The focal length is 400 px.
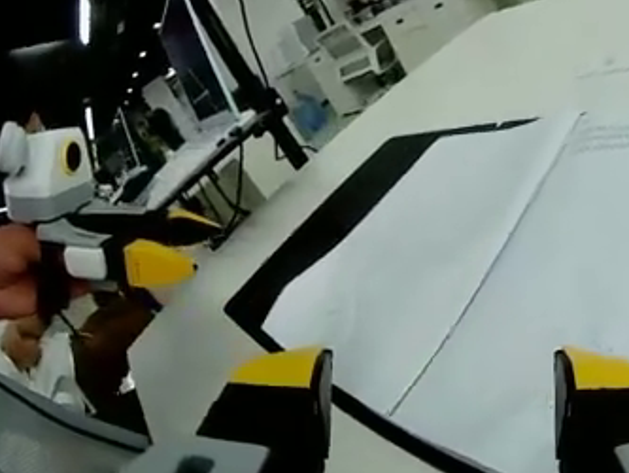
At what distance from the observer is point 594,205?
203 mm

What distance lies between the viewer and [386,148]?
0.521 metres

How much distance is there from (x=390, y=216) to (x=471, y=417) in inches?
9.06

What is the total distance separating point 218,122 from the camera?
663 millimetres

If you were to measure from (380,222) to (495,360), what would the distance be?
0.211 meters

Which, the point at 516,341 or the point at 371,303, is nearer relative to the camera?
the point at 516,341

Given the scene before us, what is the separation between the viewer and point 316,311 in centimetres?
31.7

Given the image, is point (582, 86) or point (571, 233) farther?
point (582, 86)

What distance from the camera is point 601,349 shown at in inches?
5.50

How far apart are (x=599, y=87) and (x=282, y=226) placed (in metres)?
0.417

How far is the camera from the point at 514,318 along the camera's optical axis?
0.189 meters

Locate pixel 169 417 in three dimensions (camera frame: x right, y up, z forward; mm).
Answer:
(-152, -174, 346)

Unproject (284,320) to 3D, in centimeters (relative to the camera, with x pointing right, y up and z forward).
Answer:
(-2.8, -7.1, 33.5)

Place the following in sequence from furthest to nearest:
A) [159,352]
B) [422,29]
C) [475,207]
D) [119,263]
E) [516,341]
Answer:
[422,29] → [159,352] → [475,207] → [119,263] → [516,341]

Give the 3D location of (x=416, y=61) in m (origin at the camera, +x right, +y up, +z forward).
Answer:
(0.710, 1.289, 2.677)

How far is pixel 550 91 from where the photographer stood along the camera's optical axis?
0.369 m

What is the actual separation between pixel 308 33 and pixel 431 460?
13.094 ft

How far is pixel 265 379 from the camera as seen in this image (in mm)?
100

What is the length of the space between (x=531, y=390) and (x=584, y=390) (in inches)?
3.41

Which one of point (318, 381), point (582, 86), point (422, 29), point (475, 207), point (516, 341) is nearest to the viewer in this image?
point (318, 381)

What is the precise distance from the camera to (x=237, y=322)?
40.1 cm

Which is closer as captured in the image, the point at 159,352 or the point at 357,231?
the point at 357,231

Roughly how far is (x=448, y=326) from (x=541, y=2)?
942mm
